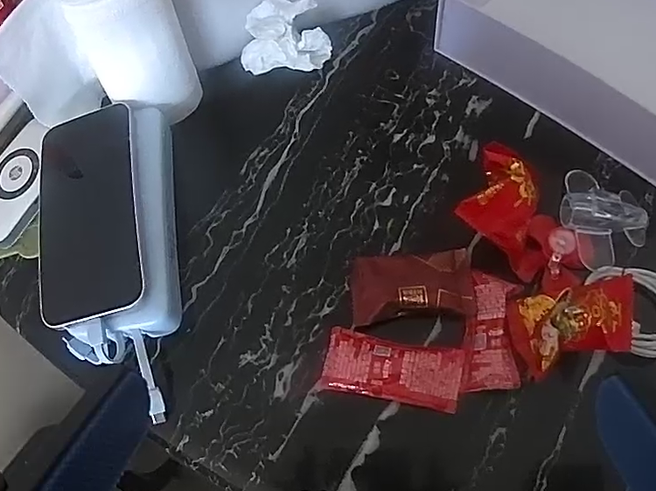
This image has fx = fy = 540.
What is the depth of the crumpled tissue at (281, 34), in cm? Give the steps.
Actual size ≈ 5.7 cm
Edge pixels: (249, 37), (325, 32)
Apparent size = √((325 − 249)² + (37 − 32)²) = 76 px
Distance = focal length × actual size / apparent size = 540 × 5.7 / 76 = 40.5 cm
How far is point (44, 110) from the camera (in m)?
0.317
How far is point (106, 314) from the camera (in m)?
0.262
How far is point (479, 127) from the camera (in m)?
0.381
